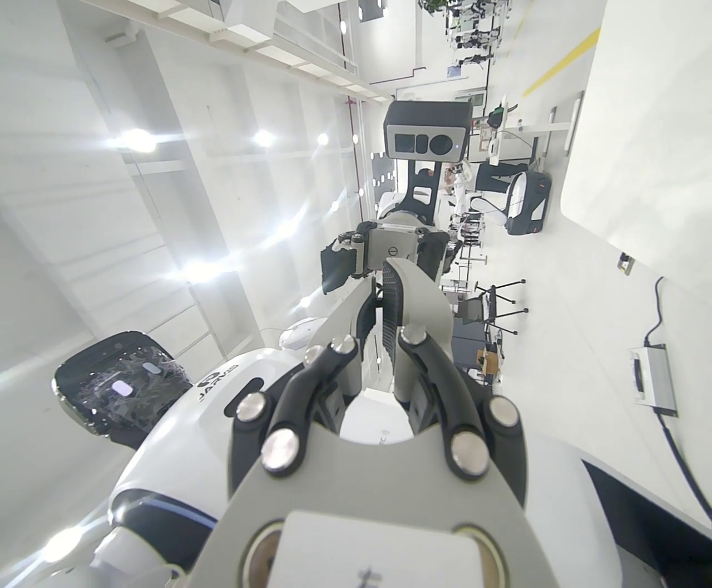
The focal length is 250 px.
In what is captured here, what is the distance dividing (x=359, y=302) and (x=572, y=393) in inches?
96.73

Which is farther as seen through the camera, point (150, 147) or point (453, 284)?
point (453, 284)

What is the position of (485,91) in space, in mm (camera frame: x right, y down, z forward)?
(2581, -4388, 5926)

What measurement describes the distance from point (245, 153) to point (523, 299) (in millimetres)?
4636

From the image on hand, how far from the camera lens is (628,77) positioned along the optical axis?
1.215 ft

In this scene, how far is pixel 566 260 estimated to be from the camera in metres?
2.07

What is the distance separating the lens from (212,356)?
370.0 centimetres

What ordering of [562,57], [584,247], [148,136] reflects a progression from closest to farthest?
[584,247], [562,57], [148,136]

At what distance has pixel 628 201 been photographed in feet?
1.20

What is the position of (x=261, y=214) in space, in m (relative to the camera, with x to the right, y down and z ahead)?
(-2.014, -1.045, 4.272)

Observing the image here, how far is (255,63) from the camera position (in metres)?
3.79

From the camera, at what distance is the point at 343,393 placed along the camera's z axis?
9.6 cm

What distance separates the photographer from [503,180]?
10.045 ft

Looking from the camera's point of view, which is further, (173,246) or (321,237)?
(321,237)

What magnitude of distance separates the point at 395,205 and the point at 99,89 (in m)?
4.06

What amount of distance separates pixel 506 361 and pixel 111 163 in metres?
5.58

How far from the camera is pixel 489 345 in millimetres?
4593

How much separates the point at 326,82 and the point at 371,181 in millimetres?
2541

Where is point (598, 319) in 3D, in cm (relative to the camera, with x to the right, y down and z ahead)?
(142.8, 28.5, 159.9)

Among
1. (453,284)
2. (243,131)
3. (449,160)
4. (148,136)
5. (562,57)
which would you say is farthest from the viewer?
(453,284)

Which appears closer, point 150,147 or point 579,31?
point 579,31

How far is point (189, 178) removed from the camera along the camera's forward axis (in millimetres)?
3263

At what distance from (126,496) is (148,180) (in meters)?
3.90
